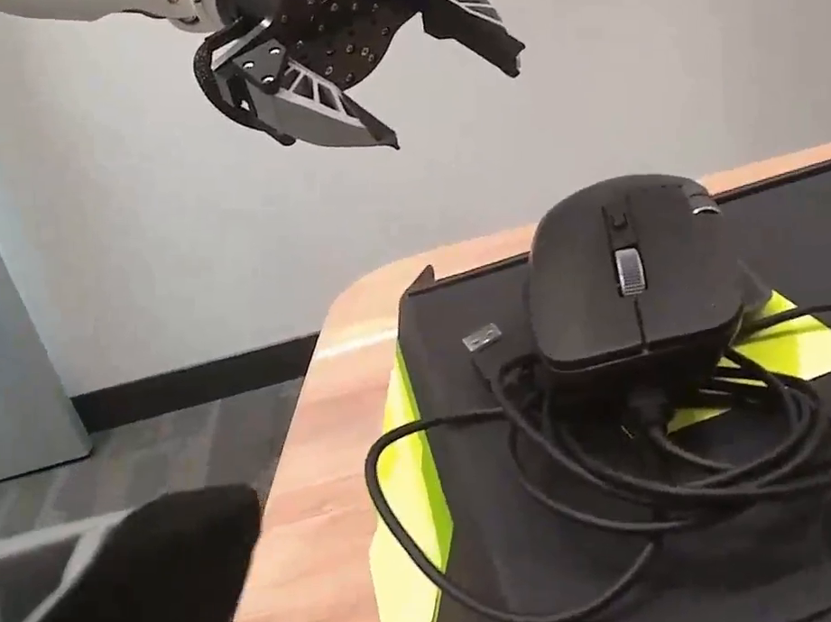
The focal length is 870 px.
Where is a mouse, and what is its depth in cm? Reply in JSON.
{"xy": [638, 276], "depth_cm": 23.6}
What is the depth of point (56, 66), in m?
1.836
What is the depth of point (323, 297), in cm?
216.9
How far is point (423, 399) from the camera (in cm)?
28.4
